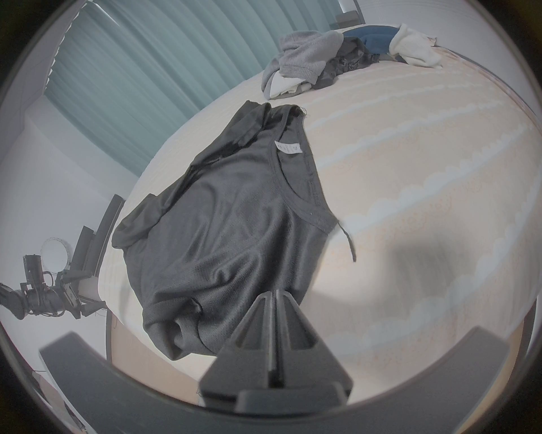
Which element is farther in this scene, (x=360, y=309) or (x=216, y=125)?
(x=216, y=125)

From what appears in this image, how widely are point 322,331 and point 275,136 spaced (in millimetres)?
225

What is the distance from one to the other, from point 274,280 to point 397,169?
0.141m

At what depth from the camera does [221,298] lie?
0.341 feet

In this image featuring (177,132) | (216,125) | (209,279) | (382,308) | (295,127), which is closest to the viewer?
(382,308)

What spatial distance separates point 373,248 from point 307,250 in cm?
4.6

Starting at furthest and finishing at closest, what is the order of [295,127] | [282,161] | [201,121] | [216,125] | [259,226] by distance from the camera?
[201,121] → [216,125] → [295,127] → [282,161] → [259,226]

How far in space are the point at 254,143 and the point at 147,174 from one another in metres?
0.900

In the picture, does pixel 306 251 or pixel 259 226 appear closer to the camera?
pixel 306 251

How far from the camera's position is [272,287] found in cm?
10.5

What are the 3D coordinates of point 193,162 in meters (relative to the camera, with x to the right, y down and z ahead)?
(-0.135, -0.097, 0.231)

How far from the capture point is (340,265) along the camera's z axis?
92 mm

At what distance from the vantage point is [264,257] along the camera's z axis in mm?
106

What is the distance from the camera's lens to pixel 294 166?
154 mm

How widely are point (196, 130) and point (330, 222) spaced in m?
0.692

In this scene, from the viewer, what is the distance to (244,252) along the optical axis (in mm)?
112

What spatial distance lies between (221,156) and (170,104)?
1736 millimetres

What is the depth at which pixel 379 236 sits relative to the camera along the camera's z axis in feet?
0.286

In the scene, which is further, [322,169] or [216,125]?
[216,125]

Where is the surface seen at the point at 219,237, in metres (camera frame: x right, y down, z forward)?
(-0.052, 0.021, 0.147)

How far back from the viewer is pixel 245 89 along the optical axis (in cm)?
56.7

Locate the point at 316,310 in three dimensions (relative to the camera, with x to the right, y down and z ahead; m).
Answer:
(0.031, 0.063, 0.085)

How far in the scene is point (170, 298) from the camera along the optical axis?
99mm
